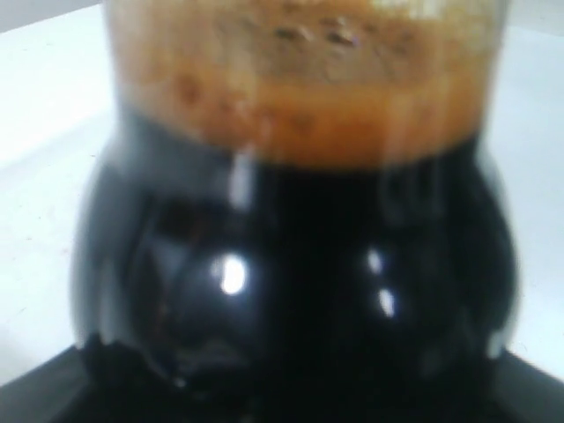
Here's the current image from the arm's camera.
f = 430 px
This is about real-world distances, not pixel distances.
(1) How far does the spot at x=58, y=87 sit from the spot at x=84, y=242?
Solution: ~9.0 inches.
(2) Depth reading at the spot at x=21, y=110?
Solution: ~15.8 inches.
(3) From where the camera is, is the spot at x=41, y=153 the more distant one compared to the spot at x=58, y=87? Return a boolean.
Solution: False
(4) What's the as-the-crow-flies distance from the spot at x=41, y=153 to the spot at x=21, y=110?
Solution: ~3.1 inches.
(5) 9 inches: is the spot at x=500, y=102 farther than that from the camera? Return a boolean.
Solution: True
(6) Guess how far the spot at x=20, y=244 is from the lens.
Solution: ~10.9 inches.
